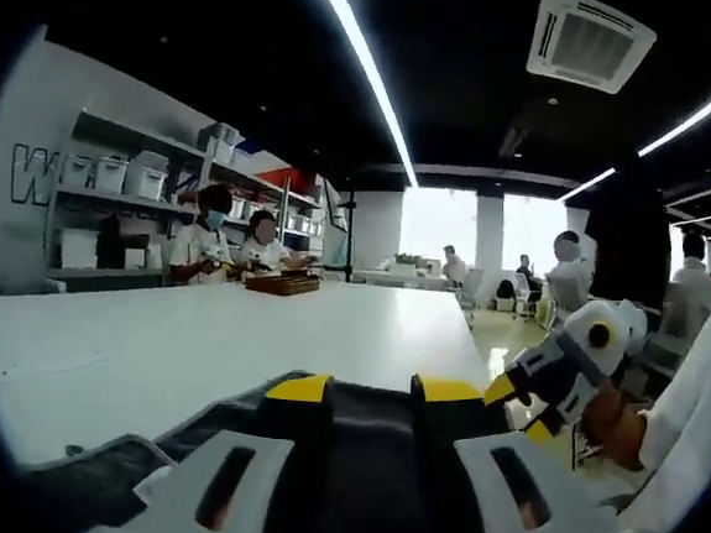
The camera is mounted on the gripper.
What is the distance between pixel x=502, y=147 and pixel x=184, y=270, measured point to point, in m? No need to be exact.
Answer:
Around 4.5m.
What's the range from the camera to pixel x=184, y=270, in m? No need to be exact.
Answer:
It's 1.2m away.
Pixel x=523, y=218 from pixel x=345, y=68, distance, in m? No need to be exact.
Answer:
About 5.0m.
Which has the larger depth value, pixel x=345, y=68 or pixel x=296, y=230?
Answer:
That's pixel x=296, y=230.
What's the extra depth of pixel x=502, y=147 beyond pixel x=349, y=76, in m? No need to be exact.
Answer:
1.2m behind.
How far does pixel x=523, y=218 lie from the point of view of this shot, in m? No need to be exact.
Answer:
The depth is 5.0m.
